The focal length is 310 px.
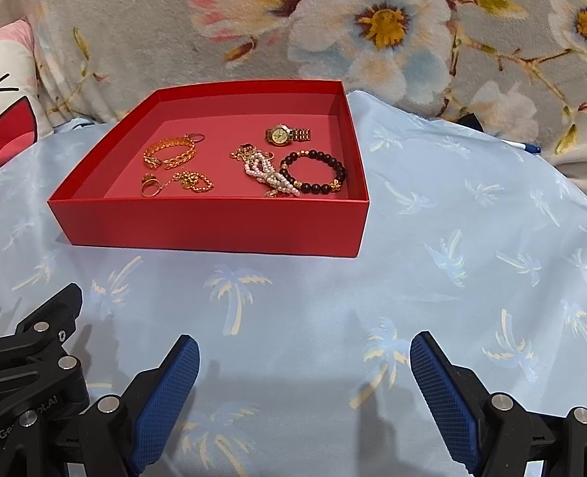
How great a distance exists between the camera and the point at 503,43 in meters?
0.29

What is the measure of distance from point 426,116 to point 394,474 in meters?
0.46

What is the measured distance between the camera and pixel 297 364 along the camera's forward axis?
154 mm

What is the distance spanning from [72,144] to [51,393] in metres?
0.45

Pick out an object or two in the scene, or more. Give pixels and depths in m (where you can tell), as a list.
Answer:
- dark bead bracelet (316, 172)
- grey floral blanket (456, 17): 0.291 m
- gold bead chain (194, 182)
- pearl strand (270, 175)
- gold watch (287, 134): 0.320 m
- gold chain bracelet (170, 153)

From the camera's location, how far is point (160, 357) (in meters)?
0.15

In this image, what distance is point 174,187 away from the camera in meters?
0.28

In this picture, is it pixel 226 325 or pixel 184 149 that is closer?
pixel 226 325

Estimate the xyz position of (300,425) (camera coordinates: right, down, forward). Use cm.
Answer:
(0.3, 8.6, 12.7)

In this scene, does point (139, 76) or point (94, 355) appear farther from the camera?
point (139, 76)

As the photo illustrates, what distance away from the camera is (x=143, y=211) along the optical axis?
0.19 m

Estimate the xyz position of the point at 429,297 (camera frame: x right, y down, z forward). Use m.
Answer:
(0.089, 0.038, 0.190)

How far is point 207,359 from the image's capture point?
154 millimetres

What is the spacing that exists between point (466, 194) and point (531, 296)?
12.2 cm

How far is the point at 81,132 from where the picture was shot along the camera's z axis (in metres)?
0.41

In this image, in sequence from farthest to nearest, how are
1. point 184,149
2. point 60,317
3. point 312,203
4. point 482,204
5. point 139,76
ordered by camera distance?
1. point 139,76
2. point 184,149
3. point 482,204
4. point 312,203
5. point 60,317

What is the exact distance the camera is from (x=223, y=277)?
7.92 inches

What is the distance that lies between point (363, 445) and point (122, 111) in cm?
58.7
